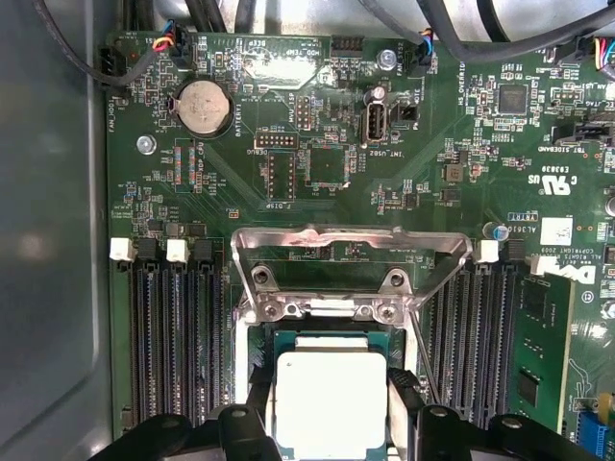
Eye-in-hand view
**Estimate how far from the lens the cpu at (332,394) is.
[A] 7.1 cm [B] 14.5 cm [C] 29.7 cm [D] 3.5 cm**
[B] 14.5 cm

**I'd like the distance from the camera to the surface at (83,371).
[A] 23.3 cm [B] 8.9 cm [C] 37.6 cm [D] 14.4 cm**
[D] 14.4 cm

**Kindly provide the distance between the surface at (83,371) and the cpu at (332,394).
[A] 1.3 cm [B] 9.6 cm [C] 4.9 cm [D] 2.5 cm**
[B] 9.6 cm

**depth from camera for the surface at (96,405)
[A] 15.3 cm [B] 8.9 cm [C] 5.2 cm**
[A] 15.3 cm

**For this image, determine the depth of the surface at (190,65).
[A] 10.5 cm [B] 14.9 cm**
[B] 14.9 cm

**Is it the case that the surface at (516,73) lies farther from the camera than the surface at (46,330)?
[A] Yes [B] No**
[A] Yes

